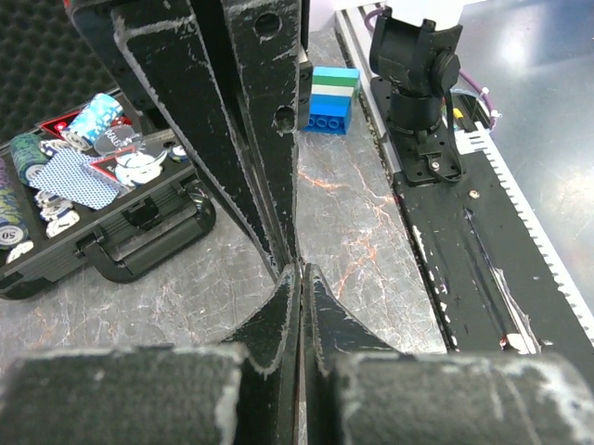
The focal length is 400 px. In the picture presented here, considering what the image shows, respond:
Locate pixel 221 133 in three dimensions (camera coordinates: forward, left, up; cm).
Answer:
(13.3, 2.5, 2.9)

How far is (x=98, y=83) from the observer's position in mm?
566

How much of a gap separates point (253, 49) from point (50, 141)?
472 millimetres

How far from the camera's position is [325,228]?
447mm

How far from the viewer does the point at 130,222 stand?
43.8cm

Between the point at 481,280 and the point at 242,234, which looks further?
the point at 242,234

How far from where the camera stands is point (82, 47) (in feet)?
1.84

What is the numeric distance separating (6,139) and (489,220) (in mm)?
607

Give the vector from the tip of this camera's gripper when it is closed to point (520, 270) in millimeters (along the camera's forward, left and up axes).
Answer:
(234, -216, -28)

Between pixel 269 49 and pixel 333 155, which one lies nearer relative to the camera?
pixel 269 49

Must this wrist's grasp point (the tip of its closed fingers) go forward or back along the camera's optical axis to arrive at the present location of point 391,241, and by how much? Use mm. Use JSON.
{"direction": "forward", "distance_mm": 277}

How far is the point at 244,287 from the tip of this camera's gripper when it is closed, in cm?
28.0

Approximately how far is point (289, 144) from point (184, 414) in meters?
0.12

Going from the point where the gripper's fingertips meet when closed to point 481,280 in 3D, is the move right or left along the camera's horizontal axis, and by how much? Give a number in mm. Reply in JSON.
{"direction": "right", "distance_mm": 178}

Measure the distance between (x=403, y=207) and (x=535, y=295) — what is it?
0.16 metres

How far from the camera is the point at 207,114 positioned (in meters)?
0.13

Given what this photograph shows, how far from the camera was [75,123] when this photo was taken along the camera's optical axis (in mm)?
489

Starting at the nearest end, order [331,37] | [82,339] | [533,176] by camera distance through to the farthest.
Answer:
[82,339] → [533,176] → [331,37]

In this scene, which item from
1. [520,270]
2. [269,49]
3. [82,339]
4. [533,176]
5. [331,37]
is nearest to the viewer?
[269,49]

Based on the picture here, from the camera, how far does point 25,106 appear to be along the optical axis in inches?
21.40

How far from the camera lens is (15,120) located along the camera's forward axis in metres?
0.54

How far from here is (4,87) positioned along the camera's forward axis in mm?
537

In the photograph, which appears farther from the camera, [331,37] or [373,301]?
[331,37]

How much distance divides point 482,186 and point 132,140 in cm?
40.6

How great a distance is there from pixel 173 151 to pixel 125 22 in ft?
1.24

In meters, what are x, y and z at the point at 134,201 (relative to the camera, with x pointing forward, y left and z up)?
(0.429, 0.172, 0.022)

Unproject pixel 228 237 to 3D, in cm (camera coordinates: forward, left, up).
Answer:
(45.8, 7.7, -1.7)
